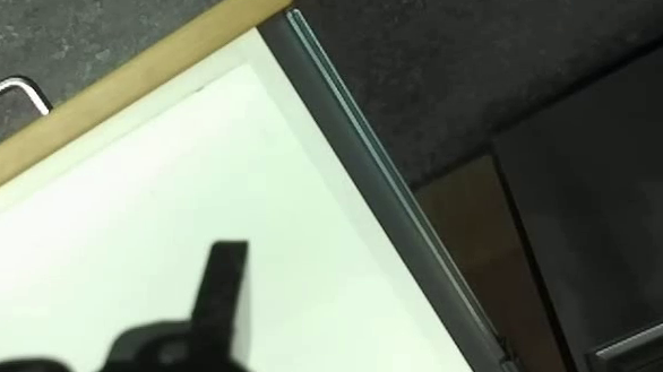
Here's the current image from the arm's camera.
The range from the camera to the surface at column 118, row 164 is 51.3 cm.
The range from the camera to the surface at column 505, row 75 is 123.1 cm.
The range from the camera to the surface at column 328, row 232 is 50.3 cm.
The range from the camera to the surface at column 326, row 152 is 43.4 cm.
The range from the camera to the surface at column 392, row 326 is 52.6 cm.
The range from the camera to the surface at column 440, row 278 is 48.3 cm.
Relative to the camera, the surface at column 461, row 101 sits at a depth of 124.8 cm.
